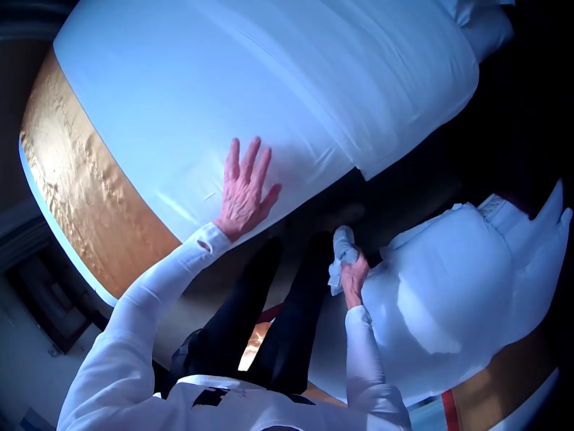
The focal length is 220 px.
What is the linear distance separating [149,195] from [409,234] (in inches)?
31.64

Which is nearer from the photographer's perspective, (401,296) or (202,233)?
(202,233)

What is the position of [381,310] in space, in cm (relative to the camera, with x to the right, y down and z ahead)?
(31.3, 30.2, 62.2)

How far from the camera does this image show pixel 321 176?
0.432 meters

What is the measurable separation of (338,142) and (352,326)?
14.59 inches

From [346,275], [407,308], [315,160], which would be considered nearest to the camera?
[315,160]

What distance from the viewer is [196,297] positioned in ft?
3.636

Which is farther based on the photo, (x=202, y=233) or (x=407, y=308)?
(x=407, y=308)

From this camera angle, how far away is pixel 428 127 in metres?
0.390

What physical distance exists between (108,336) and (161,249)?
1.091 feet

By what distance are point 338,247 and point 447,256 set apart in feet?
1.273

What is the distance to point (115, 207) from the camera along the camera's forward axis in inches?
17.42

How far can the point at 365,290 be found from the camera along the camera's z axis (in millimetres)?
704

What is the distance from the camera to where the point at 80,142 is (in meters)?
0.378

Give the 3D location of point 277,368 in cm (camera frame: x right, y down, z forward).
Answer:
(-1.2, 34.7, 41.5)

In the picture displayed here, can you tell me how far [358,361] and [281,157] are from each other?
16.76 inches

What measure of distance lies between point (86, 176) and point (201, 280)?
2.678ft

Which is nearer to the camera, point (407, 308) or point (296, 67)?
point (296, 67)

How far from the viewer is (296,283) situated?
2.327ft

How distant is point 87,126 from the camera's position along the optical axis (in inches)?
14.33

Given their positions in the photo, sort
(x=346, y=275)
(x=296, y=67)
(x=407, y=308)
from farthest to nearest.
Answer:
(x=407, y=308) > (x=346, y=275) > (x=296, y=67)

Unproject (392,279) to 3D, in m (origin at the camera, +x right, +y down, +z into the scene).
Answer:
(0.359, 0.210, 0.659)

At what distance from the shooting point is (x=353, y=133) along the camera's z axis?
0.360 meters
